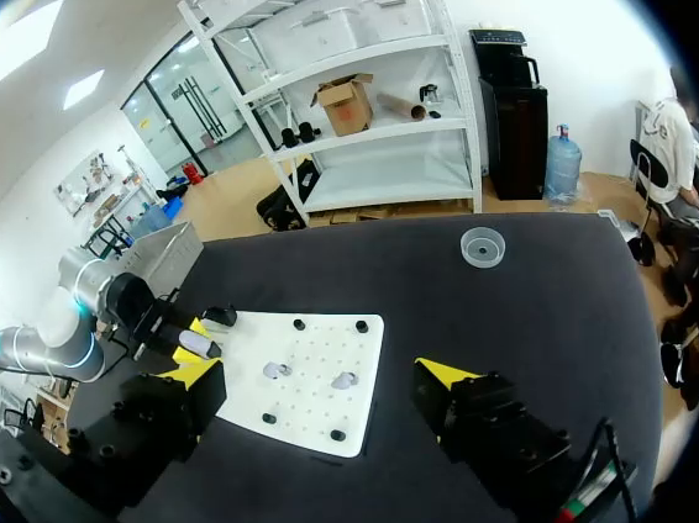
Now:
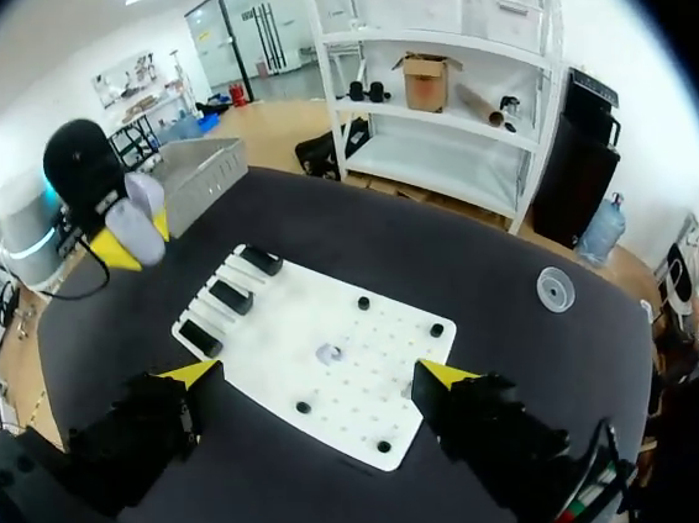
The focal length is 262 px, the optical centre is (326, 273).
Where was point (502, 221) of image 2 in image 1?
[464, 204]
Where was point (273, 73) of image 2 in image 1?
[217, 142]
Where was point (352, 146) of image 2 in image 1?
[305, 189]
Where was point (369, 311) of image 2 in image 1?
[305, 329]
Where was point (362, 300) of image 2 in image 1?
[296, 322]
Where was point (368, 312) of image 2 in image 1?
[305, 330]
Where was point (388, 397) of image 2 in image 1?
[333, 394]
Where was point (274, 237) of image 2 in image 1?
[229, 295]
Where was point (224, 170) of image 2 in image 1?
[182, 253]
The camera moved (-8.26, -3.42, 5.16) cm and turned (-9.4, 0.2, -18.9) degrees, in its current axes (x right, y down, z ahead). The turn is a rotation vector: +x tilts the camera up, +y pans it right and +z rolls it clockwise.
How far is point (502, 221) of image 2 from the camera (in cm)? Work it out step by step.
Same point in image 1: (464, 204)
Lens distortion: too large to triangulate
Estimated depth ≈ 126.1 cm
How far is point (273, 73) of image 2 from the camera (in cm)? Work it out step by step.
Same point in image 1: (217, 142)
Lens distortion: too large to triangulate
Estimated depth ≈ 298.8 cm
